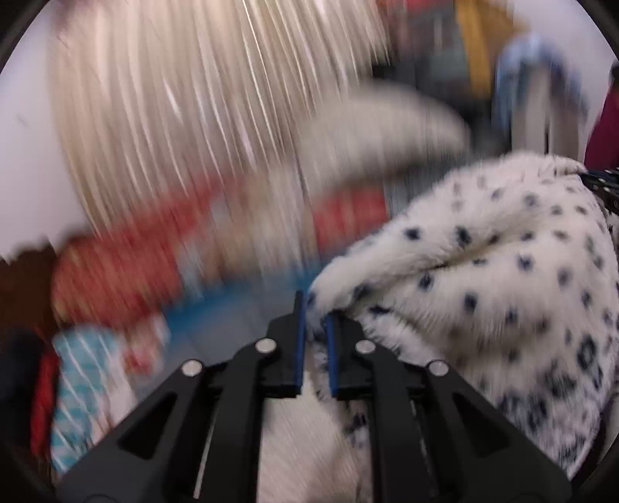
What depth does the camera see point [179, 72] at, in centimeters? 78.5
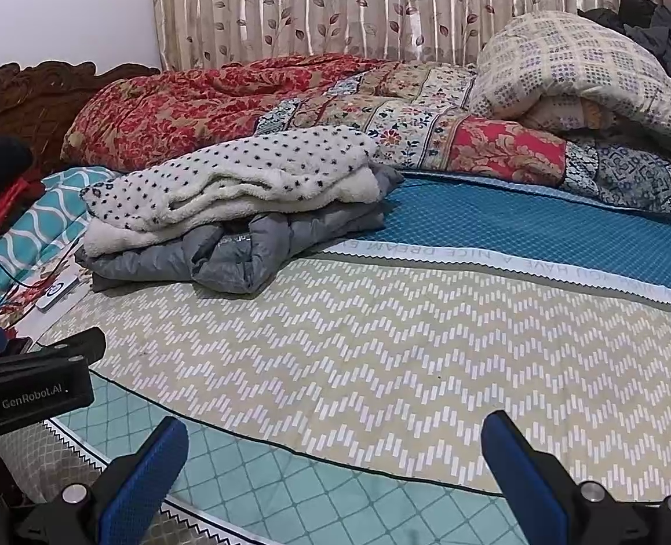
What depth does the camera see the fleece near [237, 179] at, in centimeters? 47.3
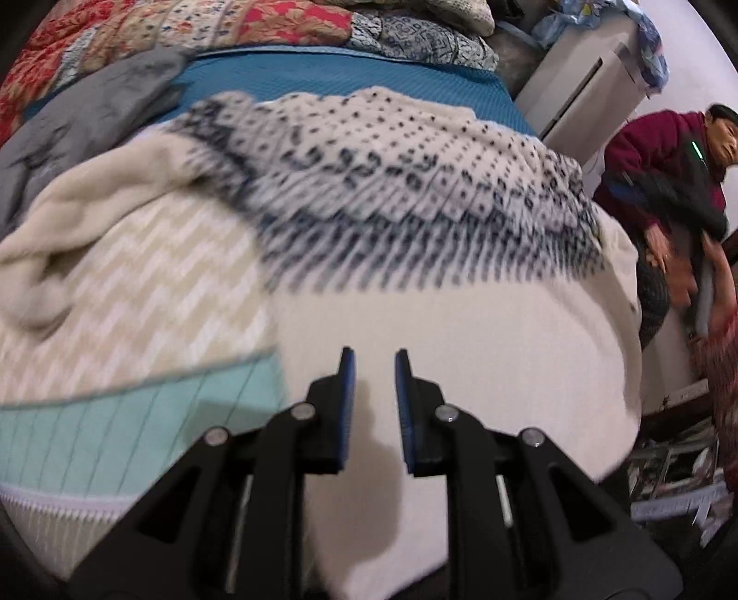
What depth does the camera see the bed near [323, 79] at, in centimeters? 36.8
